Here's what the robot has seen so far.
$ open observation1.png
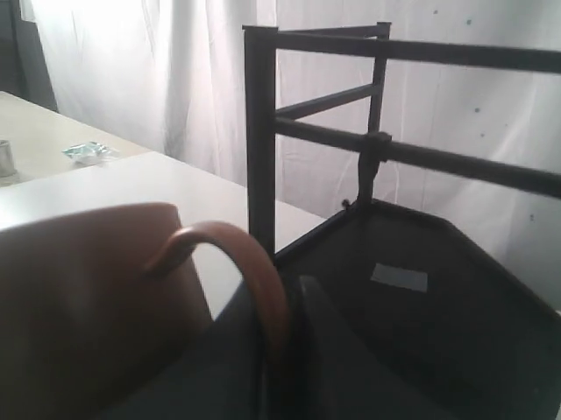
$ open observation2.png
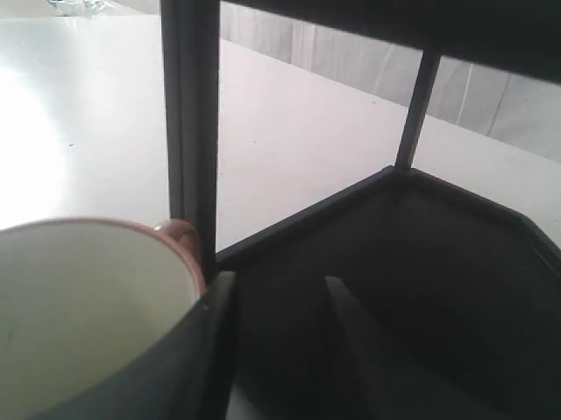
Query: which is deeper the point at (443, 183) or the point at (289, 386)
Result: point at (443, 183)
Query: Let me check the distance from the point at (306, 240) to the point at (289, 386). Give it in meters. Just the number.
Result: 0.118
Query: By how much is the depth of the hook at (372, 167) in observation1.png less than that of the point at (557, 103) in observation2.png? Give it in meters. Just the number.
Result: 0.288
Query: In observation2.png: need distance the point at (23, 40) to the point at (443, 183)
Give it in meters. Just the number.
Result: 0.765
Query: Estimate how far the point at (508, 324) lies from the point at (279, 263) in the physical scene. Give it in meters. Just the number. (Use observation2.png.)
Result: 0.136
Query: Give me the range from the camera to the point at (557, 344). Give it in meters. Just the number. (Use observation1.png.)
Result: 0.309
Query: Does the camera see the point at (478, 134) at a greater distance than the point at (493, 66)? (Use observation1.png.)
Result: yes
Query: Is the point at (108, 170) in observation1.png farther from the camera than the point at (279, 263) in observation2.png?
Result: yes
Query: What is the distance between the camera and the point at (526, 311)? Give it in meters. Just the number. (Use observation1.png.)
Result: 0.346
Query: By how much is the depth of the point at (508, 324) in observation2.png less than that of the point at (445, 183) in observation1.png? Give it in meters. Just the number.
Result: 0.533
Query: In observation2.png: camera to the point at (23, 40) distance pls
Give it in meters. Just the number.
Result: 0.775
